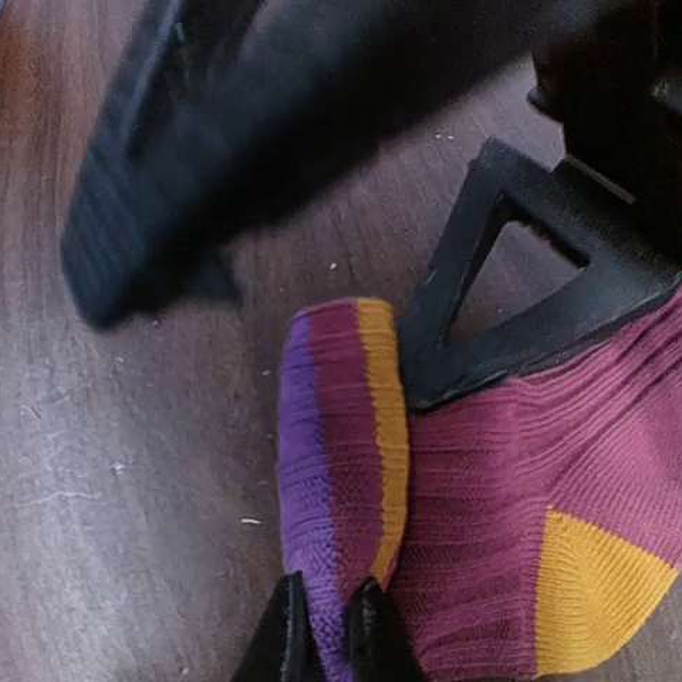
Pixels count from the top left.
Test item: indicate whether the sock @ (559, 482) is located left or right of the gripper.

right

What forward advance puts the fingertips level with the sock @ (559, 482) in inches? No need to be exact. Digits only.

1

